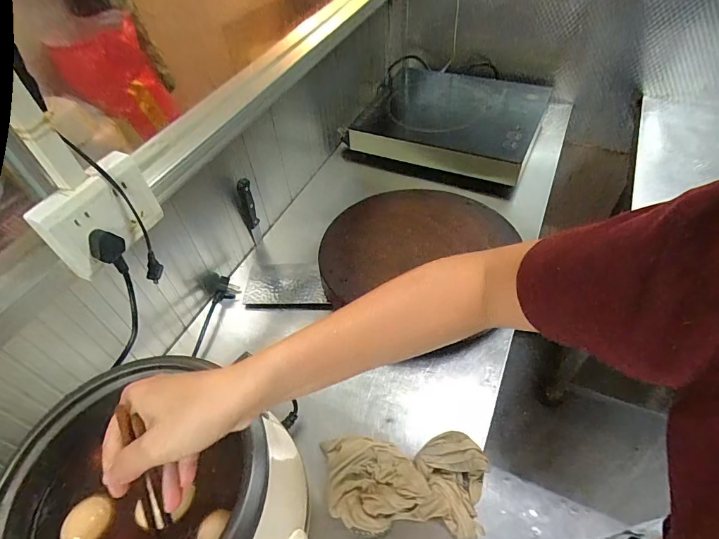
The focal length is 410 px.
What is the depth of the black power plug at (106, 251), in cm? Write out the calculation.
Endpoints: (88, 242), (128, 266)
Actual size ~ 5.0 cm
Size in pixels = sqrt((128 - 88)**2 + (266 - 242)**2) = 47 px
Depth = focal length * actual size / size in pixels = 410 * 5.0 / 47 = 43.6 cm
